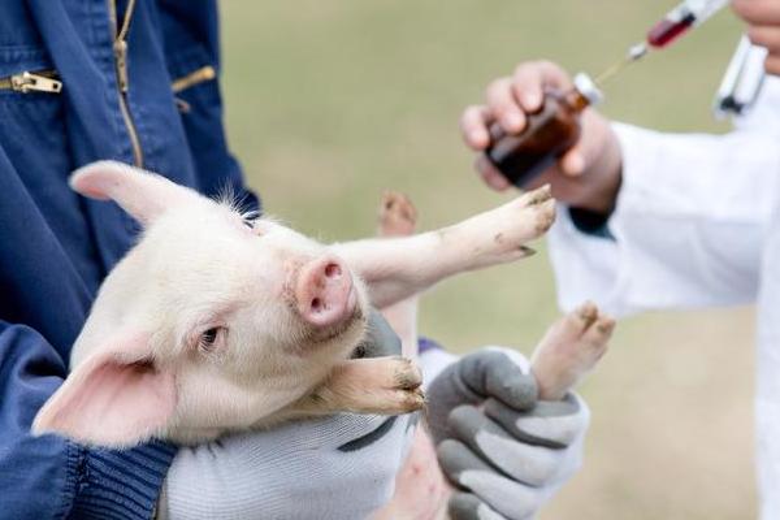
[request] Estimate how far from the lens the brown glass bottle is.
[A] 67.3 cm
[B] 125.5 cm
[reply] [B]
[request] What's the z-distance of the syringe needle from the camera?
[A] 61.4 cm
[B] 587.6 cm
[C] 130.4 cm
[D] 276.8 cm
[reply] [C]
[request] What's the distance to the surface at (195, 121) from the camera position?
[A] 561.1 cm
[B] 117.3 cm
[C] 1227.1 cm
[D] 256.5 cm
[reply] [B]
[request] i need the depth for the surface at (433, 382)
[A] 167.8 cm
[B] 114.9 cm
[reply] [B]
[request] distance the syringe needle @ (623, 63) and the brown glass bottle @ (542, 134)
[A] 2.2 cm
[B] 1.1 cm
[C] 9.6 cm
[D] 4.6 cm
[reply] [C]
[request] Range to the surface at (308, 368)?
[A] 161.1 cm
[B] 98.2 cm
[reply] [B]
[request] Give me the depth of the surface at (213, 237).
[A] 140.7 cm
[B] 98.4 cm
[C] 201.3 cm
[reply] [B]
